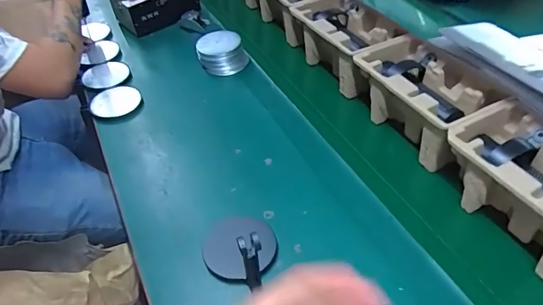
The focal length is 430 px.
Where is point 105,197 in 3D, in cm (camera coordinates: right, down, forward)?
(-35.3, 9.5, 91.1)

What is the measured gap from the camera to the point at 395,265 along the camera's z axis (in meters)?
0.555

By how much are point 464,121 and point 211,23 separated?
0.689 metres

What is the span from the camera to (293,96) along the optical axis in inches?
33.84

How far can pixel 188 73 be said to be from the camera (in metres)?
0.925

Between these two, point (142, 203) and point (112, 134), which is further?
point (112, 134)

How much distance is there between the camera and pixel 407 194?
674 millimetres

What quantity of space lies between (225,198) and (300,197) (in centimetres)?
11.6

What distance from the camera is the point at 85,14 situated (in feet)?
3.365

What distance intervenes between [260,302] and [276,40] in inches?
32.49

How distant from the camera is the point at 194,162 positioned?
2.359ft

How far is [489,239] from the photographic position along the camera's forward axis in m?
0.591

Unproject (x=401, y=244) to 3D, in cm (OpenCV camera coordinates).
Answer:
(17.3, 12.3, 57.1)

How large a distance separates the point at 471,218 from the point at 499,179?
0.350 feet

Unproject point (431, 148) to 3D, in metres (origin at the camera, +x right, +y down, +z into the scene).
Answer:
(0.246, -0.005, 0.658)

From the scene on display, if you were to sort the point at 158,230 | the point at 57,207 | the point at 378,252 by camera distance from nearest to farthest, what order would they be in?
1. the point at 378,252
2. the point at 158,230
3. the point at 57,207

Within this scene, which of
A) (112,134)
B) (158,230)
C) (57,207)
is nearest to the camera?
(158,230)

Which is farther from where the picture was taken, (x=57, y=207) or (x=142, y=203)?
(x=57, y=207)

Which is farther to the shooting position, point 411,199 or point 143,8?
point 143,8

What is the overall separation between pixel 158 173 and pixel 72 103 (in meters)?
0.516

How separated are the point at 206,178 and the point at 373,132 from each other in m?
0.312

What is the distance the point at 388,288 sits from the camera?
0.543m

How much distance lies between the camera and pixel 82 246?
3.104ft
